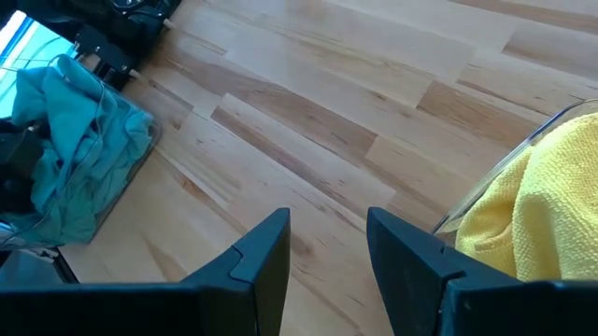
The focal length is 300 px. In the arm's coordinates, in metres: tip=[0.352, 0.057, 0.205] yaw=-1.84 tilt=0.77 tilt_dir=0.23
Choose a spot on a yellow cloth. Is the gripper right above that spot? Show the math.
Yellow cloth: pixel (528, 229)
Spot straight below the gripper: (408, 247)
Gap right in the picture ≈ 0.078 m
Gap up in the picture ≈ 0.003 m
Picture right, in the arm's axes = (cos(yaw), sin(yaw)) = (cos(-1.84), sin(-1.84)) = (-0.266, -0.964)
Picture up, in the arm's axes = (-sin(yaw), cos(yaw)) = (0.964, -0.266)
Move = gap right × picture right + gap up × picture up = 0.078 × (-0.266, -0.964) + 0.003 × (0.964, -0.266) = (-0.018, -0.076) m
Target = tip + move = (0.352, 0.057) + (-0.018, -0.076) = (0.334, -0.019) m
Length of the move = √((-0.018)² + (-0.076)²) = 0.078 m
Lined up (within 0.02 m)? 0.078 ≥ 0.02, so no
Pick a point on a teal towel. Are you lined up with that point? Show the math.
Teal towel: pixel (98, 144)
Spot straight below the gripper: (408, 247)
Gap right in the picture ≈ -0.372 m
Gap up in the picture ≈ 0.133 m
Picture right, in the arm's axes = (cos(yaw), sin(yaw)) = (cos(-1.84), sin(-1.84)) = (-0.266, -0.964)
Picture up, in the arm's axes = (-sin(yaw), cos(yaw)) = (0.964, -0.266)
Move = gap right × picture right + gap up × picture up = -0.372 × (-0.266, -0.964) + 0.133 × (0.964, -0.266) = (0.227, 0.323) m
Target = tip + move = (0.352, 0.057) + (0.227, 0.323) = (0.579, 0.380) m
Length of the move = √(0.227² + 0.323²) = 0.395 m
Lined up (within 0.02 m)? 0.395 ≥ 0.02, so no
